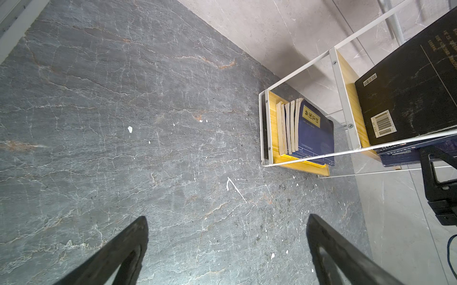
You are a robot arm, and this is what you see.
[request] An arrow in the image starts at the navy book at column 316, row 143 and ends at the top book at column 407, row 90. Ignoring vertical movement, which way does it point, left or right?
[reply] right
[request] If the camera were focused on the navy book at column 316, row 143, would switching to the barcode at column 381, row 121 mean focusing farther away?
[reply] no
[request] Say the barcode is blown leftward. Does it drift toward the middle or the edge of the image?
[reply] the middle
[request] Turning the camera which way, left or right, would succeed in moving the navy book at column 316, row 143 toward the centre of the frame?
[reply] right
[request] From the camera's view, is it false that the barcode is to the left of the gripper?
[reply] yes
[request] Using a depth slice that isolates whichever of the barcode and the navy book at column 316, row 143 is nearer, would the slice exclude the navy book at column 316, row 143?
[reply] yes
